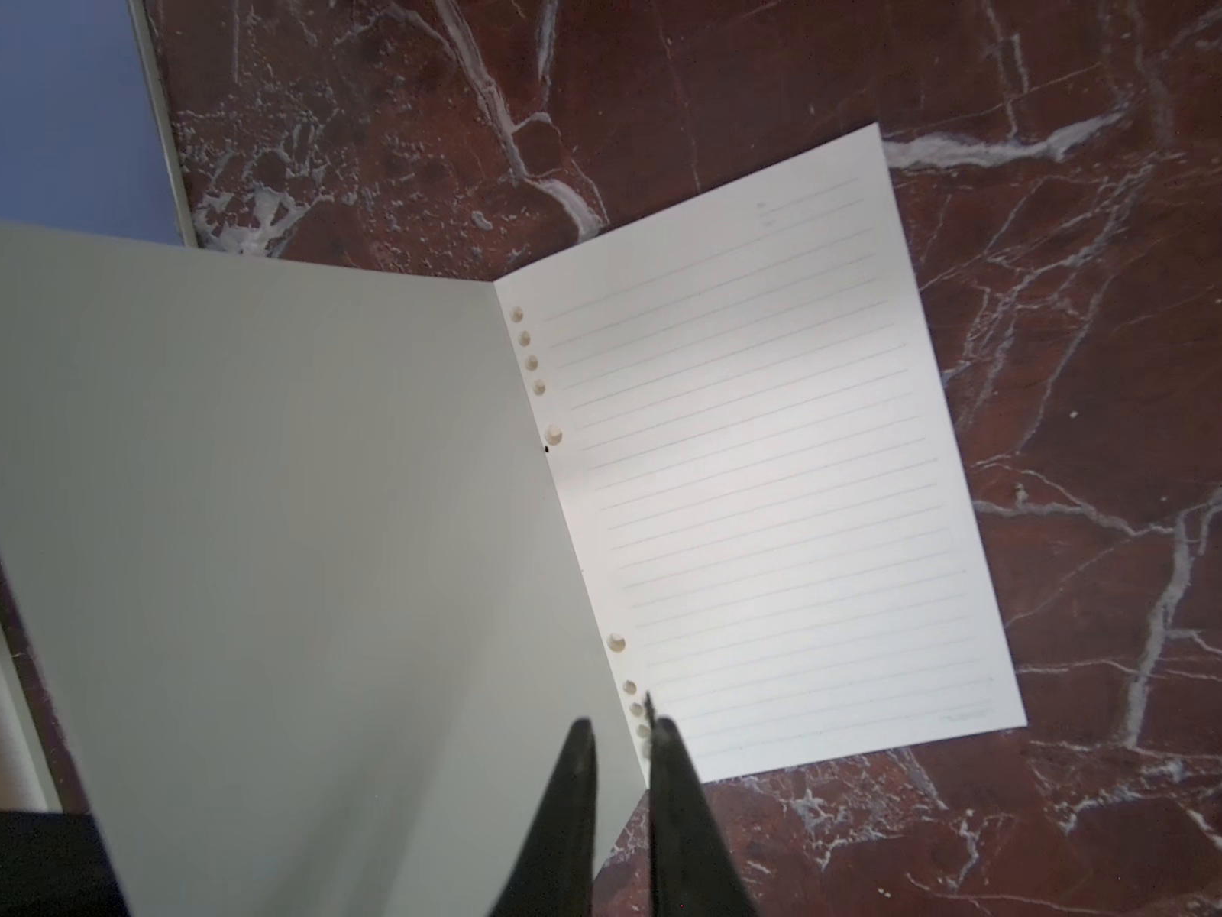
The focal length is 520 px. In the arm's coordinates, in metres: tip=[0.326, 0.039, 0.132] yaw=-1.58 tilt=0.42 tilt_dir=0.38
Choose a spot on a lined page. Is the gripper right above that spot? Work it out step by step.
Lined page: at (725, 348)
Going straight down, the gripper lands at: (671, 560)
Offset right in the picture ≈ 0.020 m
Offset up in the picture ≈ 0.080 m
Picture right, in the arm's axes = (cos(yaw), sin(yaw)) = (cos(-1.58), sin(-1.58)) = (-0.009, -1.000)
Picture up, in the arm's axes = (-sin(yaw), cos(yaw)) = (1.000, -0.009)
Move = offset right × picture right + offset up × picture up = 0.020 × (-0.009, -1.000) + 0.080 × (1.000, -0.009) = (0.080, -0.021) m
Target = tip + move = (0.326, 0.039) + (0.080, -0.021) = (0.406, 0.018) m
Length of the move = √(0.080² + (-0.021)²) = 0.083 m
Lined up (within 0.02 m)? 0.083 ≥ 0.02, so no
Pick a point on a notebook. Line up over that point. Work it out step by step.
Notebook: at (522, 571)
Going straight down, the gripper lands at: (671, 560)
Offset right in the picture ≈ -0.048 m
Offset up in the picture ≈ 0.007 m, ignoring height (the point only appears below the landing spot because of the viewpoint)
Picture right, in the arm's axes = (cos(yaw), sin(yaw)) = (cos(-1.58), sin(-1.58)) = (-0.009, -1.000)
Picture up, in the arm's axes = (-sin(yaw), cos(yaw)) = (1.000, -0.009)
Move = offset right × picture right + offset up × picture up = -0.048 × (-0.009, -1.000) + 0.007 × (1.000, -0.009) = (0.007, 0.048) m
Target = tip + move = (0.326, 0.039) + (0.007, 0.048) = (0.333, 0.087) m
Length of the move = √(0.007² + 0.048²) = 0.049 m
Lined up before moving (within 0.02 m)? 0.049 ≥ 0.02, so no
